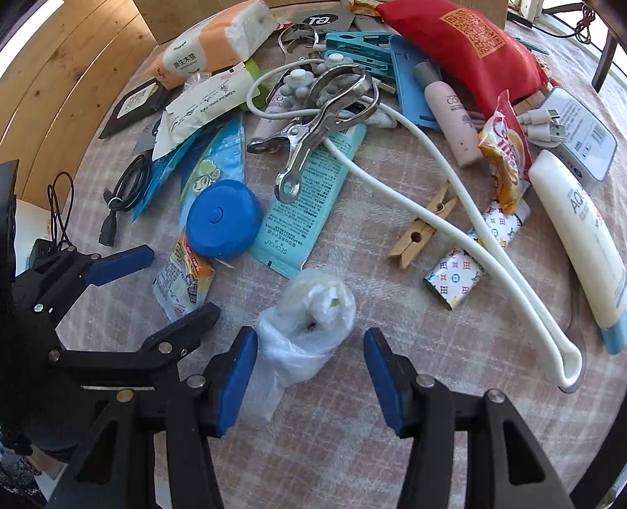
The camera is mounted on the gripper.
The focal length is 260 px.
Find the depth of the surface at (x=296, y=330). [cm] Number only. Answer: 11.5
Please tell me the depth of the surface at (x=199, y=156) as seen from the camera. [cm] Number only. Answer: 17.4
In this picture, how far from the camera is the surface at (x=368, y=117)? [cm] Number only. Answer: 12.4
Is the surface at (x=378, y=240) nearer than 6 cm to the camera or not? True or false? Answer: False.
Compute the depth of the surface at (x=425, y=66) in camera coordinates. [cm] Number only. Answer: 11.6
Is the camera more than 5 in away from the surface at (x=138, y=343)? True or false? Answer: True.
